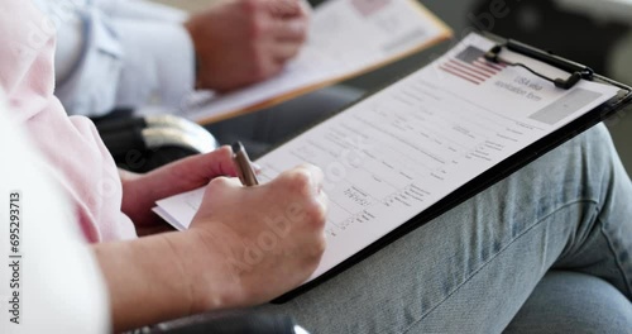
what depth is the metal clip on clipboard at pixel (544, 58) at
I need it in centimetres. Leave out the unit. 82.7
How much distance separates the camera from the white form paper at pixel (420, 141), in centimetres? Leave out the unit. 79.3
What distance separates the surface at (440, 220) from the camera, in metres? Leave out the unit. 0.748
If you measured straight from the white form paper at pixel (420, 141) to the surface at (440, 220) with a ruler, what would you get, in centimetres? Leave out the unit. 6.9
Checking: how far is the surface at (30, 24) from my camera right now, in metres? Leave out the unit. 0.689
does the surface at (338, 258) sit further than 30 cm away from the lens yes
